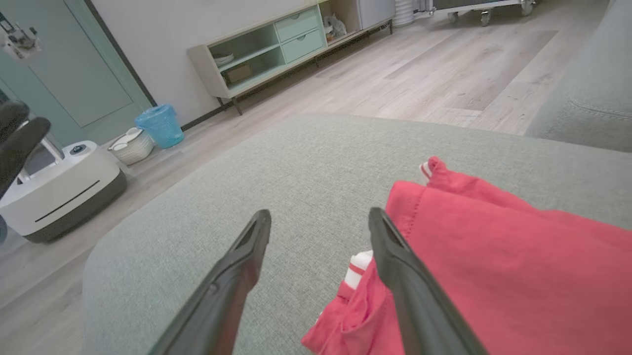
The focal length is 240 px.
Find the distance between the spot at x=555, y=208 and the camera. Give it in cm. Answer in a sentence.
From where the picture was taken, the spot at x=555, y=208 is about 17.1 centimeters away.
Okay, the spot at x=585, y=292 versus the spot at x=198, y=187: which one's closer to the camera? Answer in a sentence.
For the spot at x=585, y=292 versus the spot at x=198, y=187, closer to the camera is the spot at x=585, y=292.
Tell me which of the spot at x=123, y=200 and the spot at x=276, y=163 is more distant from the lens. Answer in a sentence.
Comparing how far the spot at x=123, y=200 and the spot at x=276, y=163 are from the camera, the farther is the spot at x=123, y=200.
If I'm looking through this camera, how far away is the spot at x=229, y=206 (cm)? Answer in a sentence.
From where the picture was taken, the spot at x=229, y=206 is about 29.6 centimeters away.
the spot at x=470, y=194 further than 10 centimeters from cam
Yes.
